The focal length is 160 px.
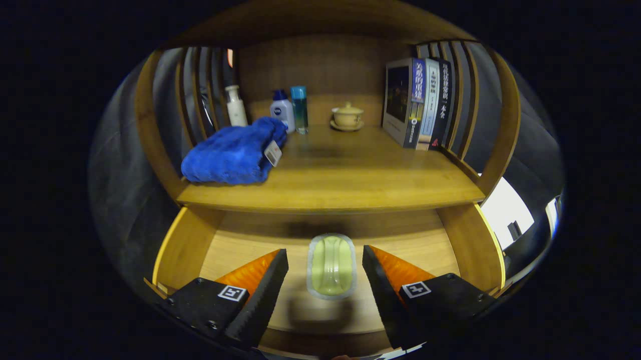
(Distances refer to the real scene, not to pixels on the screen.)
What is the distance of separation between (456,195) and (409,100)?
225 millimetres

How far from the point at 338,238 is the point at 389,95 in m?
0.417

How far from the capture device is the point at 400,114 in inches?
12.24

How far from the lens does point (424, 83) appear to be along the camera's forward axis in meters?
0.210

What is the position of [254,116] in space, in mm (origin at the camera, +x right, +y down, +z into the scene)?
(-223, -256, 439)

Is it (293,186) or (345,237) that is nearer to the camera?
(293,186)

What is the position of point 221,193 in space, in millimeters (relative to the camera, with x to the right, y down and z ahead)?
(-160, 12, 216)

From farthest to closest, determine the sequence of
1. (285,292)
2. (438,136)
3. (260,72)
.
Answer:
(260,72)
(438,136)
(285,292)

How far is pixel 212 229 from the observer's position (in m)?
0.281

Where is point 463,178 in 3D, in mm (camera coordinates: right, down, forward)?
(259, -17, 225)

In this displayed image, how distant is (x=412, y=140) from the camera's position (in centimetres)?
30.9

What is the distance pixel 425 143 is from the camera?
1.008ft

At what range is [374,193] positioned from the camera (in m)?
0.209

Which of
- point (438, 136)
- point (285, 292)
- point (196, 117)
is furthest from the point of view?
point (438, 136)

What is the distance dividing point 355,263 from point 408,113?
339 millimetres

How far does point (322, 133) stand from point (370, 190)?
262 millimetres

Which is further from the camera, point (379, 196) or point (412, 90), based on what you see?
point (412, 90)

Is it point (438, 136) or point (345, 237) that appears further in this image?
point (438, 136)

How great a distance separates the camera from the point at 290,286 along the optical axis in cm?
21.1

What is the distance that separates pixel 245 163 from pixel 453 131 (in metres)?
0.397

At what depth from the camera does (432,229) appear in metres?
0.279

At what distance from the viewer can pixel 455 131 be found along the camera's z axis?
24.3 cm

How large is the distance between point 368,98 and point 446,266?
516 millimetres
